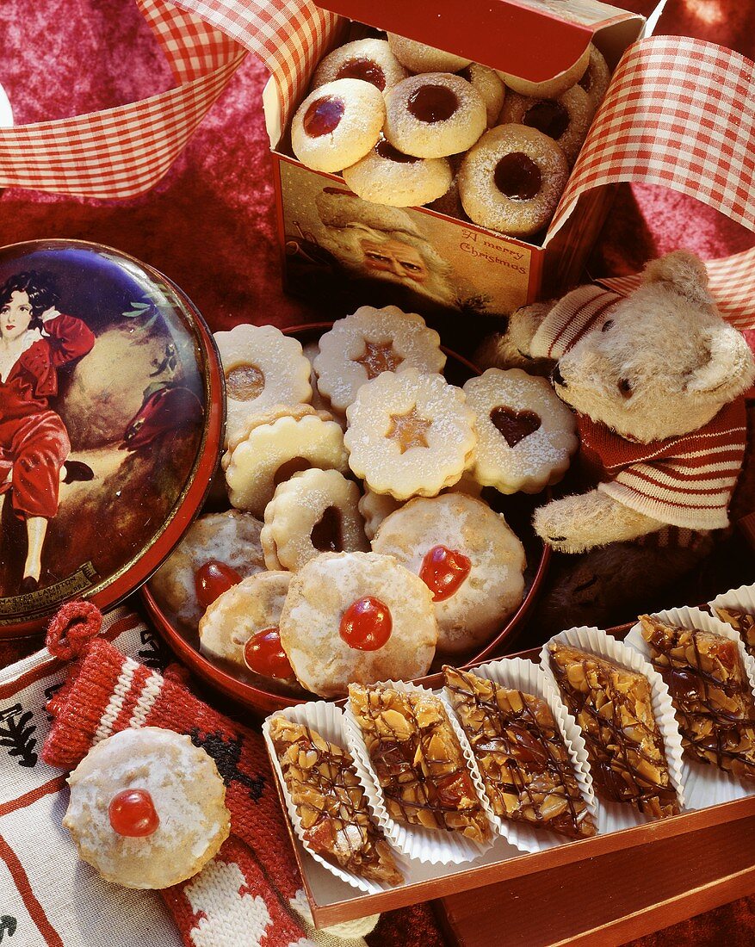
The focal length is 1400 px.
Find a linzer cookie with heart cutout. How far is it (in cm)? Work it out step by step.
Position in the image: (519, 431)
Opposite edges: (498, 368), (540, 490)
Apparent size = √((540 - 498)² + (490 - 368)²) = 129 px
Actual size ≈ 5.9 cm
Distance = focal length × actual size / apparent size = 1400 × 5.9 / 129 = 64.0 cm
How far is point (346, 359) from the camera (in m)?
0.68
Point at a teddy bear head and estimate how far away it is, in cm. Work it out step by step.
Position in the image: (658, 358)
Opposite edges: (582, 413), (716, 311)
Apparent size = √((716 - 582)² + (413 - 311)²) = 168 px
Actual size ≈ 6.9 cm
Distance = focal length × actual size / apparent size = 1400 × 6.9 / 168 = 57.5 cm
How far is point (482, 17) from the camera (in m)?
0.58
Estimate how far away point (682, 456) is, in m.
0.58
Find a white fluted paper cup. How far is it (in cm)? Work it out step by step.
Position in the image: (659, 711)
Opposite edges: (595, 628), (650, 820)
Apparent size = √((650 - 595)² + (820 - 628)²) = 200 px
Actual size ≈ 7.8 cm
Distance = focal length × actual size / apparent size = 1400 × 7.8 / 200 = 54.6 cm
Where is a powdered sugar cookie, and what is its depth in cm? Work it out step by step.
Position in the image: (148, 807)
Opposite edges: (76, 768), (218, 848)
Apparent size = √((218 - 76)² + (848 - 768)²) = 163 px
Actual size ≈ 6.6 cm
Distance = focal length × actual size / apparent size = 1400 × 6.6 / 163 = 56.7 cm
